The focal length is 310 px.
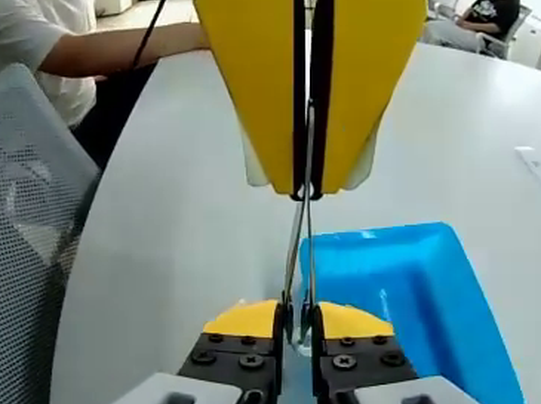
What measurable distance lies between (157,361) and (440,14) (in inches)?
134.27

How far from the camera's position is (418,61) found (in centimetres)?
57.3

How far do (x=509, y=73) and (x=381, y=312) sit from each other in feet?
2.676

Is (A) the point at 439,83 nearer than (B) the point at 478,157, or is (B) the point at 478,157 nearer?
(B) the point at 478,157

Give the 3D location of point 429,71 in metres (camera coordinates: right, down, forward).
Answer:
(0.322, -0.261, 0.540)

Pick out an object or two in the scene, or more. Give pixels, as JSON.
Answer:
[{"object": "thin metal tweezers", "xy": [298, 252]}]

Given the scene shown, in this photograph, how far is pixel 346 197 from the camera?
0.303m

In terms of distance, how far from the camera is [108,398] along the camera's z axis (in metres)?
0.166

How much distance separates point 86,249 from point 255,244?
0.508 feet

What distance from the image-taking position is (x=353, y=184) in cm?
6.5

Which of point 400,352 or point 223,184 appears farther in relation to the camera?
point 223,184

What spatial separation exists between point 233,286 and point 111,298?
3.94 inches

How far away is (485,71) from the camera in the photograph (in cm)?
59.4

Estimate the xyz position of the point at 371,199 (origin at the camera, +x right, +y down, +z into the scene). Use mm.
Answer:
(100, -2, 302)

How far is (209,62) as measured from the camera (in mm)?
499

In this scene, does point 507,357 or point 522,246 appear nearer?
point 507,357

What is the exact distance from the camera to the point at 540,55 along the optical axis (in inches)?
70.37

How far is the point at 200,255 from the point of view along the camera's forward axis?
254mm
